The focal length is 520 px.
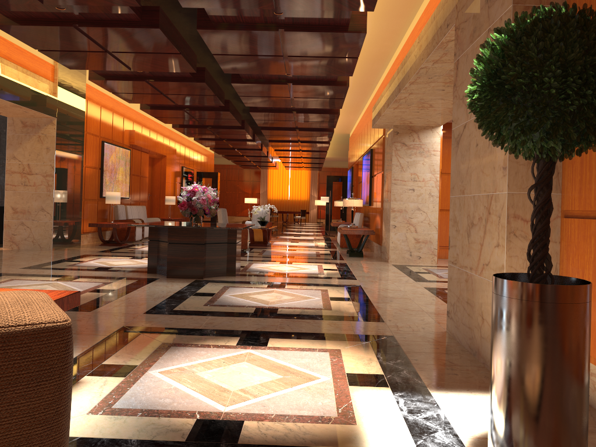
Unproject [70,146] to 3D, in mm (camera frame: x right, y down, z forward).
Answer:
(-5002, -1240, 11320)

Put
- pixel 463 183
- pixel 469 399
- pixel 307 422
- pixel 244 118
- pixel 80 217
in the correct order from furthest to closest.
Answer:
pixel 244 118 → pixel 80 217 → pixel 463 183 → pixel 469 399 → pixel 307 422

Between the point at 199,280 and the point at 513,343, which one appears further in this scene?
the point at 199,280

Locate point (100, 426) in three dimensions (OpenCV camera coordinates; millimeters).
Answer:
(-933, 1055, 2436)

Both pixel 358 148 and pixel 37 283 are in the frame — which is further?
pixel 358 148

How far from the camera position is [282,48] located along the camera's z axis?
24.2 feet

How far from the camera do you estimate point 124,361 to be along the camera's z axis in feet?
11.2

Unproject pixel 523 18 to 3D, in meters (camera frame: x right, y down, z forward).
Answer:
(0.93, -0.76, 2.14)

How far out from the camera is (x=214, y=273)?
24.6 ft

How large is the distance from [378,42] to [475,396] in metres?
7.87

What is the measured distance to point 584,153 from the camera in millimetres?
2968

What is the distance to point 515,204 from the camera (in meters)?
3.27

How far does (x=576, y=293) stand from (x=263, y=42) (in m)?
5.81

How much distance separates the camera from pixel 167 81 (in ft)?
31.1

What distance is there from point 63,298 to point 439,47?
13.9ft

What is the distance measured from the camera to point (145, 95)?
1078 centimetres

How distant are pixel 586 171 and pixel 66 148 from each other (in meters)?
10.6

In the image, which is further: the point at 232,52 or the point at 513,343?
the point at 232,52

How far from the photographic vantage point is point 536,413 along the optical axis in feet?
6.77

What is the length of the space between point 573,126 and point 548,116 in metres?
0.12

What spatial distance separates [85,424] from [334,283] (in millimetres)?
5044

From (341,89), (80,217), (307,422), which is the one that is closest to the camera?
(307,422)

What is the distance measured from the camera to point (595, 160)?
2.84m
